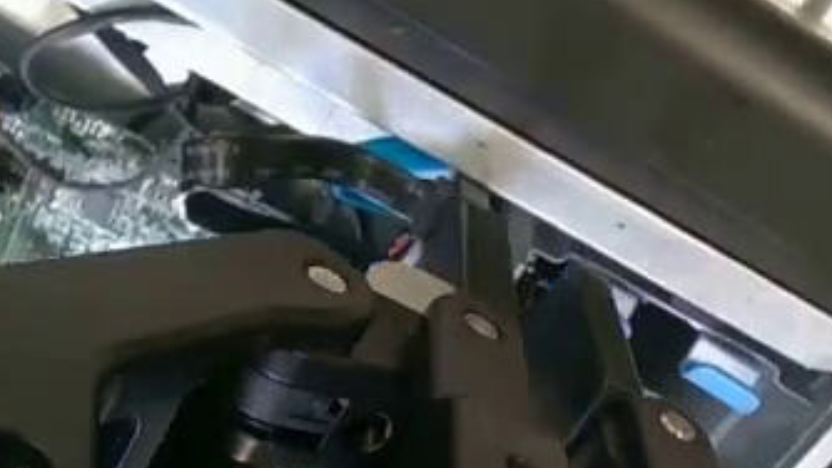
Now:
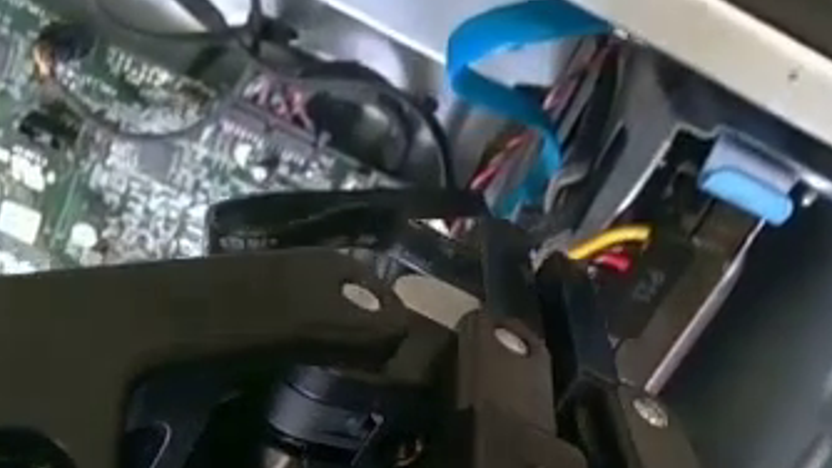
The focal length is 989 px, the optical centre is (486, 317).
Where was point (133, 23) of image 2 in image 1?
[79, 77]
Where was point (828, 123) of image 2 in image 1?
[654, 266]
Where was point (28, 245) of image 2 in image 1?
out of view
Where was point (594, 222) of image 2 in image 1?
hidden
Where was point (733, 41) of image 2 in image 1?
[568, 194]
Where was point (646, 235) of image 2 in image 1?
hidden
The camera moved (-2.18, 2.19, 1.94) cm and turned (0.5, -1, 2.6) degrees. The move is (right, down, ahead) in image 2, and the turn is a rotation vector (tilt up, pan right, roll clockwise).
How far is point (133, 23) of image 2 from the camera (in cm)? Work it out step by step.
Match in image 1: (79, 77)
Lens distortion: small
Without the rotation = (79, 77) rotated by (-0.5, 1, -2.6) degrees = (90, 106)
Shift in y = 106 − 23 = 83 px
Pixels from centre = 106 − 317 = -211 px
Depth = (focal length × move down − pixels from centre × move ahead) ÷ shift = (989 × 2.19 − (-211) × 1.94) ÷ 83 = (2165.91 − (-409.34)) ÷ 83 = 2575.25 ÷ 83 = 31.0 cm
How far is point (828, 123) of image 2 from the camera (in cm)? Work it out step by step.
Match in image 1: (654, 266)
Lens distortion: small
Without the rotation = (654, 266) rotated by (-0.5, 1, -2.6) degrees = (669, 267)
Shift in x = 669 − 828 = -159 px
Pixels from centre = 669 − 486 = 183 px
Depth = (focal length × move right − pixels from centre × move ahead) ÷ shift = (989 × (-2.18) − 183 × 1.94) ÷ (-159) = (-2156.02 − 355.02) ÷ (-159) = -2511.04 ÷ (-159) = 15.8 cm
